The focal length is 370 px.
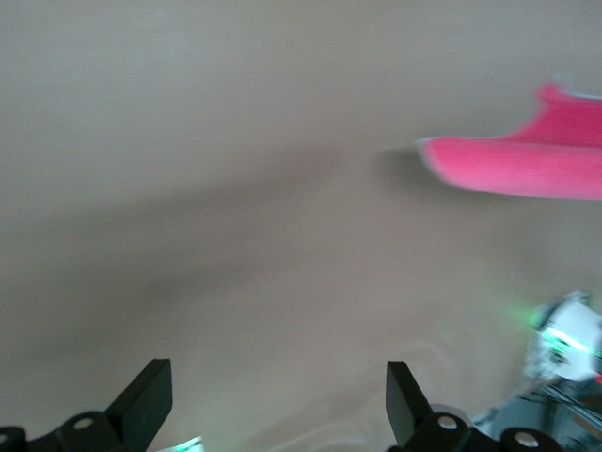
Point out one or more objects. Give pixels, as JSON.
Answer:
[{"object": "pink towel", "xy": [526, 159]}]

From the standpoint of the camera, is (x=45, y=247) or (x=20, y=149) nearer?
(x=20, y=149)

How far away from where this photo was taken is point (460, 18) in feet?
1.927

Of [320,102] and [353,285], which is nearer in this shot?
[320,102]

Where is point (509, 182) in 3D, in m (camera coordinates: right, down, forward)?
(0.153, -0.036, 0.269)

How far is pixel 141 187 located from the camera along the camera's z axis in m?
0.480

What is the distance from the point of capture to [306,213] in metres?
0.585

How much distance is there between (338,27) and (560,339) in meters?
0.927

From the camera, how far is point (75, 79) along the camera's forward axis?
0.420 metres

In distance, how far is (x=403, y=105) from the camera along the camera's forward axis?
0.597m

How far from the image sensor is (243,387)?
0.633 m

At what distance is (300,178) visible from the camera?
0.564m

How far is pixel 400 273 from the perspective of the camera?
2.293 feet

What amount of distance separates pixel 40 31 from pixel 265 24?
0.258m

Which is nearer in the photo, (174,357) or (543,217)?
(174,357)

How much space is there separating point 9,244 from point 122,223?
5.02 inches

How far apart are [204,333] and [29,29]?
44.5 cm

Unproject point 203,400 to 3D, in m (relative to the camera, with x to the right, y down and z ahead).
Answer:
(-0.168, 0.286, 0.609)
